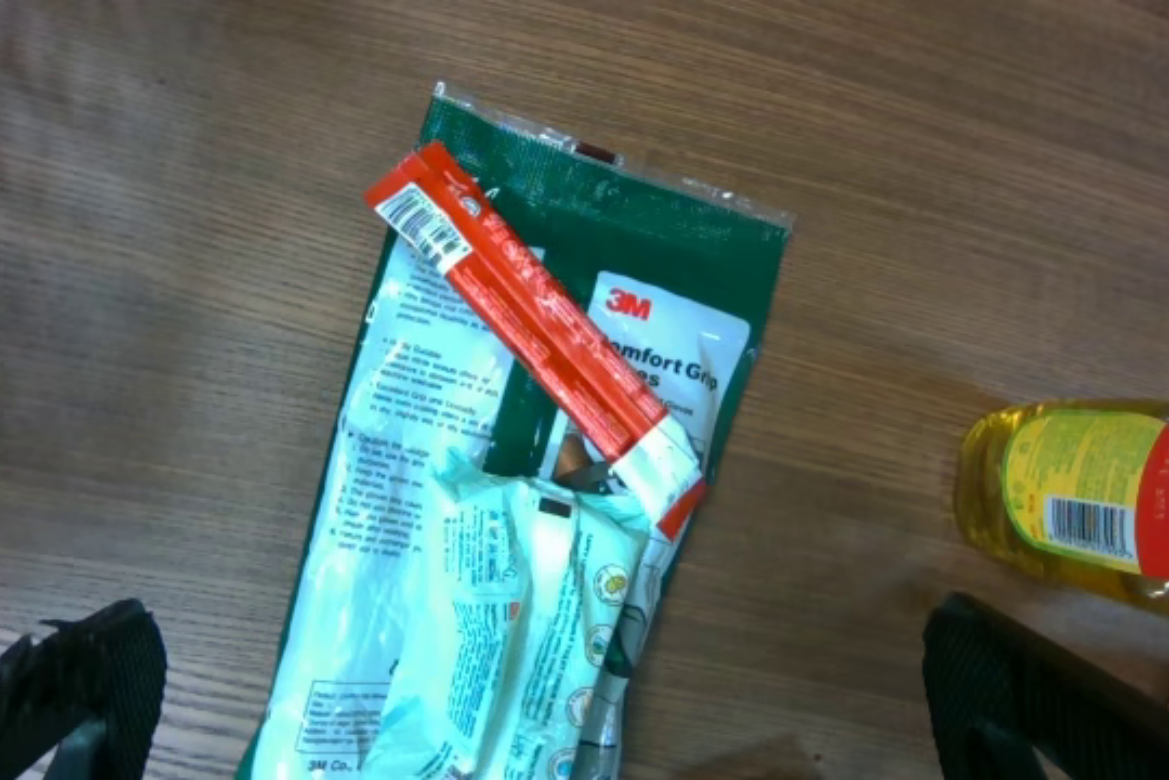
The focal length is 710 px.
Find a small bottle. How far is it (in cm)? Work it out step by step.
Pixel: (1105, 484)
Endpoints: (1096, 591), (1130, 402)
Apparent size = sqrt((1130 - 1096)**2 + (591 - 402)**2) = 192 px
Real size ~ 6.3 cm
Depth = focal length * real size / apparent size = 710 * 6.3 / 192 = 23.3 cm
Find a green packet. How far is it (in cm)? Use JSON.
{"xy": [661, 250], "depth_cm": 25.7}
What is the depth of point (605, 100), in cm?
26.4
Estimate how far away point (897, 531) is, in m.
0.28
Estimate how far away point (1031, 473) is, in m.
0.24
